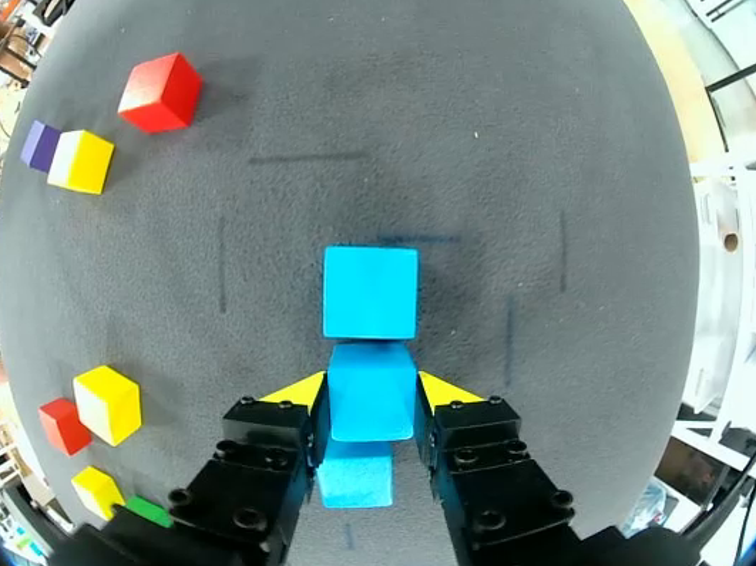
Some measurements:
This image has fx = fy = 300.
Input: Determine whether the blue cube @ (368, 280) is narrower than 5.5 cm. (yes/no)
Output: yes
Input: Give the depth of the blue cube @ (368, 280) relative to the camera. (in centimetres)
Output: 9.6 cm
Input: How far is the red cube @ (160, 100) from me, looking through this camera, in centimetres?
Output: 8.9 cm
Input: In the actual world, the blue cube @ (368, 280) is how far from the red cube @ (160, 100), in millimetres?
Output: 120 mm
